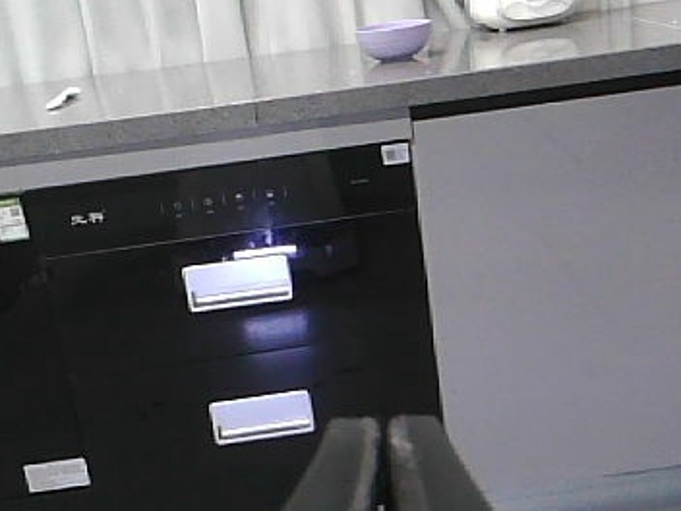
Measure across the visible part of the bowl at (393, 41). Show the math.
Real span: about 12.0 cm
Edges: (360, 46), (431, 36)
Apparent span = sqrt((431 - 360)^2 + (46 - 36)^2) = 72 px
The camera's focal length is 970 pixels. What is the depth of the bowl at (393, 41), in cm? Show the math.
Distance = focal length * real span / apparent span = 970 * 12.0 / 72 = 161.7 cm
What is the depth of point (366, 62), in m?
1.673
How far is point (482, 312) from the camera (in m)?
1.558
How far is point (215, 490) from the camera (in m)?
1.636
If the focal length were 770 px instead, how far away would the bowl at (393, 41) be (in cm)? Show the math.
Distance = focal length * real span / apparent span = 770 * 12.0 / 72 = 128.3 cm
